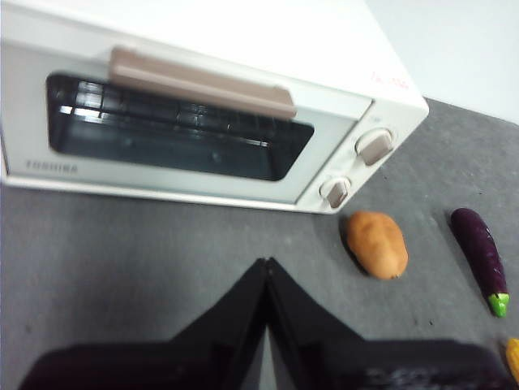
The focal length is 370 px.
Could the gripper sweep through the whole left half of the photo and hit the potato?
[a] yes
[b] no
b
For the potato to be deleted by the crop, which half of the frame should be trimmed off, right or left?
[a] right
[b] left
a
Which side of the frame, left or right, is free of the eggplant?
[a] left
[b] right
a
